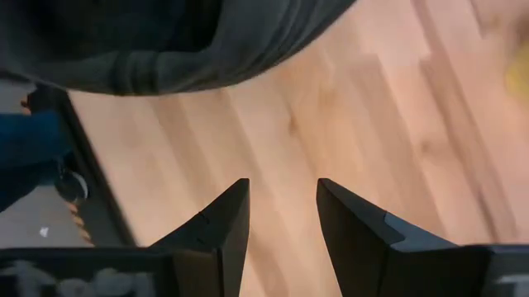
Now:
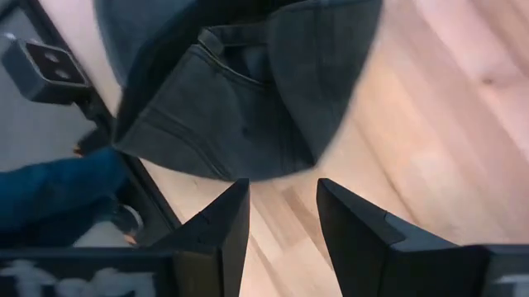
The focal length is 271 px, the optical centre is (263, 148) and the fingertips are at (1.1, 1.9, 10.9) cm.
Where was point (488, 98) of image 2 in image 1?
[421, 163]
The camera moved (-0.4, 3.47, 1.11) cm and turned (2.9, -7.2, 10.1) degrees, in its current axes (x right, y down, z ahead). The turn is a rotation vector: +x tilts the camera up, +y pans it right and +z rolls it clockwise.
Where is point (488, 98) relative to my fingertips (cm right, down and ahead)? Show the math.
Same point in image 1: (421, 163)
Lens distortion: small
Corrected for the turn = (421, 163) rotated by (-2.9, 7.2, -10.1) degrees = (472, 145)
Parallax in y = 145 - 98 = 47 px
Pixels from centre = 145 - 148 = -3 px
Depth = (focal length * move down - pixels from centre * move ahead) / parallax = (271 * 3.47 - (-3) * 1.11) / 47 = (940.37 - (-3.33)) / 47 = 943.7 / 47 = 20.1 cm
Right of the camera ≈ 17.0 cm
Down from the camera ≈ -3.8 cm
From the fingertips = (right, down, depth) - fingertips = (17.0, -3.8, 20.1) - (1.1, 1.9, 10.9) = (15.9, -5.7, 9.2) cm
Between the fingers? no
